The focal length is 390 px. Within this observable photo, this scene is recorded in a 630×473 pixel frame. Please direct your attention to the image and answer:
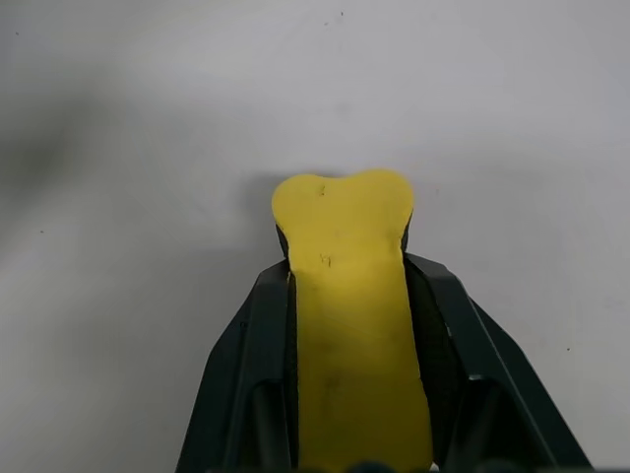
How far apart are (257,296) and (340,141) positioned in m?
0.07

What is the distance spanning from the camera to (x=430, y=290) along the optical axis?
7.8 centimetres

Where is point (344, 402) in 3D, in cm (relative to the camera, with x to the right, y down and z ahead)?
(0.7, 3.2, 7.5)

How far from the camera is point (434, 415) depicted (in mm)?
71

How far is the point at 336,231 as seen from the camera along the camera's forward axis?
0.09 meters

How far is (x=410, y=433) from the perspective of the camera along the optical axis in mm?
72

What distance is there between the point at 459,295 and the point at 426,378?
0.02 meters

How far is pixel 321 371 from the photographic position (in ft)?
0.26

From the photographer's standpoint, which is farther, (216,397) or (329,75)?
(329,75)

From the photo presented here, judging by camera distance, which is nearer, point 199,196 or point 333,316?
point 333,316

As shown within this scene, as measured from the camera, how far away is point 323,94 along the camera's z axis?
0.439ft

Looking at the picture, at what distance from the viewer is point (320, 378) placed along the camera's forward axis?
0.253 ft

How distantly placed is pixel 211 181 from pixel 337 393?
0.07 m

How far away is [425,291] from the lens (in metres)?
0.08

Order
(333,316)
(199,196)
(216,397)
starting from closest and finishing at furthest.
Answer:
(216,397), (333,316), (199,196)

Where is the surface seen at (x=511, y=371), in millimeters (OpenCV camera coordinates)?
(32, 22, 62)

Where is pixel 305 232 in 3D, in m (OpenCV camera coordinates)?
(-0.001, -0.001, 0.094)

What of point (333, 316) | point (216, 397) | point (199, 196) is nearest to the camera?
point (216, 397)

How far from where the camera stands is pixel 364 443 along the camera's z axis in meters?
0.07

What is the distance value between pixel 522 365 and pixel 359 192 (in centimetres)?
5.3

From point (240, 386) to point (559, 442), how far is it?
47 millimetres

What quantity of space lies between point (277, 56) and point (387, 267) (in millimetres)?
91
